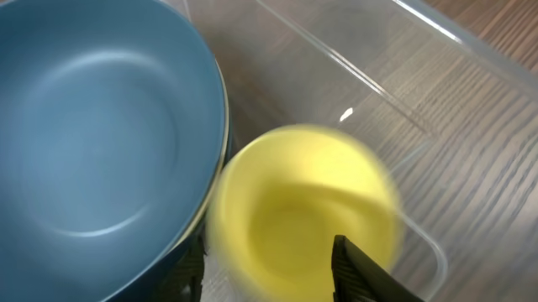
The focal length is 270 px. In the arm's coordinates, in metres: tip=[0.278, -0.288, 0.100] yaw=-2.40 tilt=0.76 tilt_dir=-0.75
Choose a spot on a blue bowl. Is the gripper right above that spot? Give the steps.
Blue bowl: at (113, 108)
Where the gripper would land: (278, 242)
Gap right in the picture ~ -0.127 m
Gap up in the picture ~ 0.097 m
Picture right, in the arm's axes = (cos(yaw), sin(yaw)) = (cos(-2.40), sin(-2.40)) = (-0.737, -0.675)
Picture up, in the arm's axes = (-sin(yaw), cos(yaw)) = (0.675, -0.737)
Move = gap right * picture right + gap up * picture up = -0.127 * (-0.737, -0.675) + 0.097 * (0.675, -0.737) = (0.159, 0.014) m
Target = tip + move = (0.278, -0.288) + (0.159, 0.014) = (0.437, -0.274) m
Distance to move = sqrt(0.159**2 + 0.014**2) = 0.160 m
Lined up (within 0.02 m)? 0.160 >= 0.02, so no
